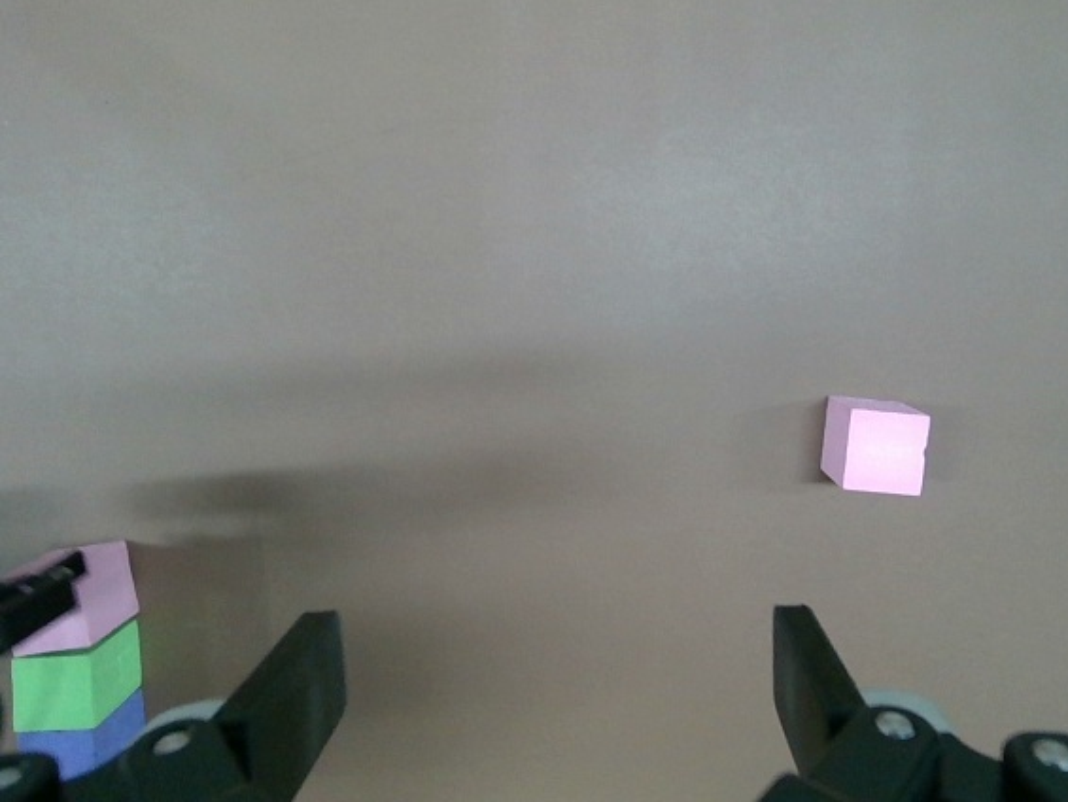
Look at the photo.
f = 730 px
Input: To make the pink block @ <876, 441>'s bounding box enclose the purple block @ <82, 749> as well, do you extend it on the right or left side?
[1] left
[2] right
Output: [1]
Input: Cropping steadily from the left border, which object starts losing pixels first: the pink block @ <876, 441> or the purple block @ <82, 749>?
[1] the pink block
[2] the purple block
Output: [2]
Input: If you spun the picture half a turn, which of the pink block @ <876, 441> or the green block @ <72, 689> would sit higher in the frame?
[1] the green block
[2] the pink block
Output: [1]
Input: To blur out the green block @ <72, 689> for privacy, which half of the image can stay sharp, right or left?
[1] right
[2] left
Output: [1]
